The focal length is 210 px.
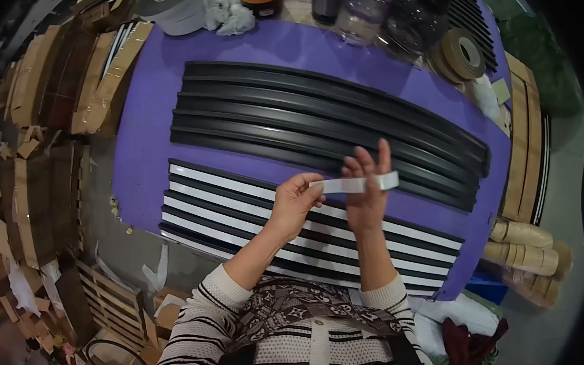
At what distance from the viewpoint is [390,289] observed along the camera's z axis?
29.3 centimetres

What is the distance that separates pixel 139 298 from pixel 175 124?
171.5 centimetres

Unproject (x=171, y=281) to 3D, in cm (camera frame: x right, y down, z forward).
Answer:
(-88.0, 71.9, 125.1)

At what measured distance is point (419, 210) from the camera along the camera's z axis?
453 millimetres

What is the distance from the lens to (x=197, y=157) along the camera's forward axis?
16.48 inches

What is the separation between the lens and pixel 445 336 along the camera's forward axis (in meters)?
0.580

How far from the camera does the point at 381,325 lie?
21.7cm

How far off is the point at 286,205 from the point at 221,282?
0.157 m

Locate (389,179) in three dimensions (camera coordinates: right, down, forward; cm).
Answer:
(14.6, -0.7, 29.5)

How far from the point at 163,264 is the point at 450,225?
162.9 cm

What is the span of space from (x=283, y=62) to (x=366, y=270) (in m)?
0.436

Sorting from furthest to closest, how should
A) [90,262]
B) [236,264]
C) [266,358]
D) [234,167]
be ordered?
[90,262]
[234,167]
[236,264]
[266,358]

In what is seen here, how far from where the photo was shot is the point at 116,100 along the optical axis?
100.5 centimetres

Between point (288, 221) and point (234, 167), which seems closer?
point (288, 221)

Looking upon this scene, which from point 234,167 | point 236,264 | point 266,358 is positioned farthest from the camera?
point 234,167

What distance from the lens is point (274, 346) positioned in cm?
17.6

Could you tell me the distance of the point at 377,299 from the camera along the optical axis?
29.5cm

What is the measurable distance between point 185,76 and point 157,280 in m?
1.509

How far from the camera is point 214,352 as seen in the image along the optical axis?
0.175m

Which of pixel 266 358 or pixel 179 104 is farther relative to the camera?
pixel 179 104

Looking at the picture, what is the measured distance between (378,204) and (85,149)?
1.950 meters

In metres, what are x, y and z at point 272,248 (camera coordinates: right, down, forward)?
(-0.028, 0.097, 0.301)
